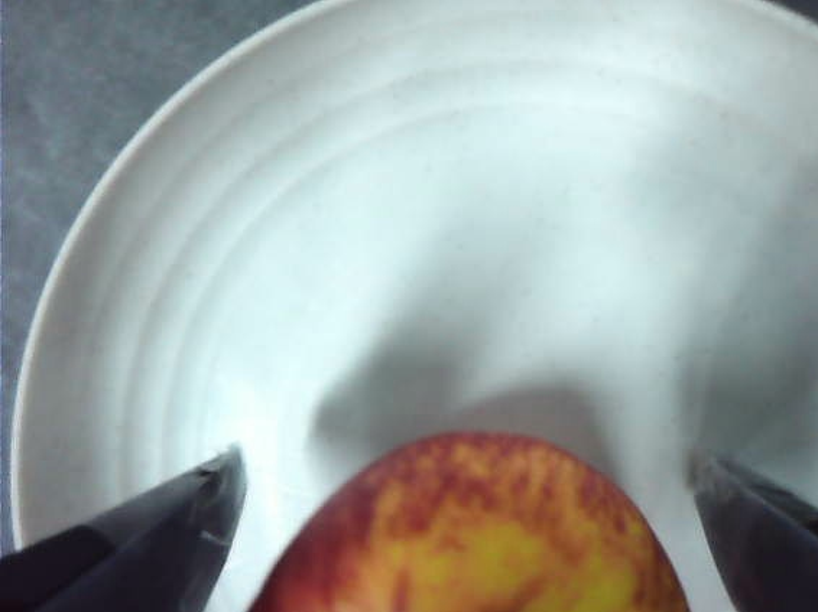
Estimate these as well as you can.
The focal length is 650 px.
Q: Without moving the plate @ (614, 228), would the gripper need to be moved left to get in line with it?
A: No.
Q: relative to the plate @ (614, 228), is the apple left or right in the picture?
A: Left.
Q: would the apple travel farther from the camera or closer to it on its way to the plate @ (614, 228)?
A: Farther.
